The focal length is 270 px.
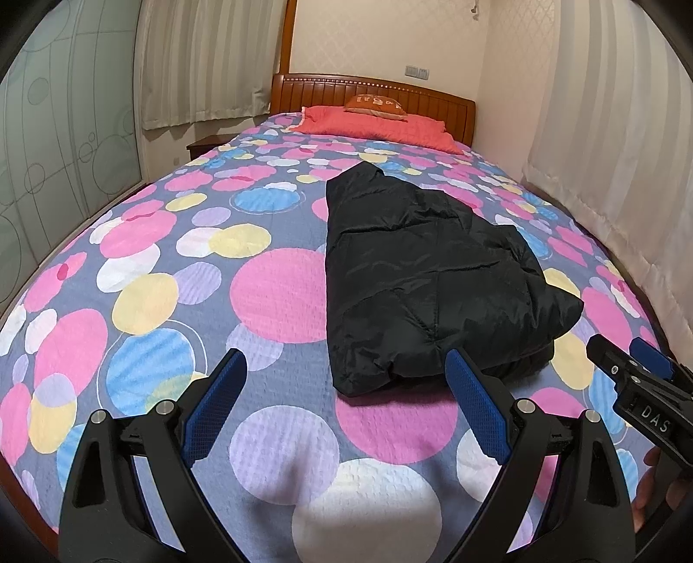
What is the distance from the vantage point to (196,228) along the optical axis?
41.2 cm

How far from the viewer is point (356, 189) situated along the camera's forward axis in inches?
14.80

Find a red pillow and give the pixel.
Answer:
[382,125]

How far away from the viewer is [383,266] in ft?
0.82

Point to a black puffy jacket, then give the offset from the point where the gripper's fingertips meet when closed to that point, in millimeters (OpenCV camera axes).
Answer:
[424, 277], offset (67, -38, 95)

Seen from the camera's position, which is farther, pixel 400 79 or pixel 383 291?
pixel 400 79

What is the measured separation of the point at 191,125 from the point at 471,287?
7.662 feet

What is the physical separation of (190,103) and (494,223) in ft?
6.89

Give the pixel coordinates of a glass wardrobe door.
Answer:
(64, 143)

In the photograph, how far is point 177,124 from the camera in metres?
1.54

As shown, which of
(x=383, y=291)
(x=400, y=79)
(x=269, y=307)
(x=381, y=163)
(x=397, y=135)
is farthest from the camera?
(x=400, y=79)

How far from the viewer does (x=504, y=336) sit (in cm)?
17.9

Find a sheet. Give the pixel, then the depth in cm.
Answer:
[276, 294], 32.1 cm

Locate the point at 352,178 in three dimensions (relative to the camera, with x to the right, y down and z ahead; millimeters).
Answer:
(8, -158, 391)

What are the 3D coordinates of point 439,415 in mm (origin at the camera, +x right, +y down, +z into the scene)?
(86, 126, 217)

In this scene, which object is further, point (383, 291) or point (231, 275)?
point (231, 275)

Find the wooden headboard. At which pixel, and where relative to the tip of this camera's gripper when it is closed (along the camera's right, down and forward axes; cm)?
(433,99), offset (60.2, -131.1, 136.7)

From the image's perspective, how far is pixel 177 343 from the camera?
240mm

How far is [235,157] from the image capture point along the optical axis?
0.81 metres

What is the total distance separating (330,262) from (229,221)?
0.26 meters

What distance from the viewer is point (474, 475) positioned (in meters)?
0.17

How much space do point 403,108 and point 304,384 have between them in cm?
189.6

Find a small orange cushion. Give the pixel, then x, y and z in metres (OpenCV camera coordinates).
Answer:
(376,103), at (0.161, -1.007, 1.277)
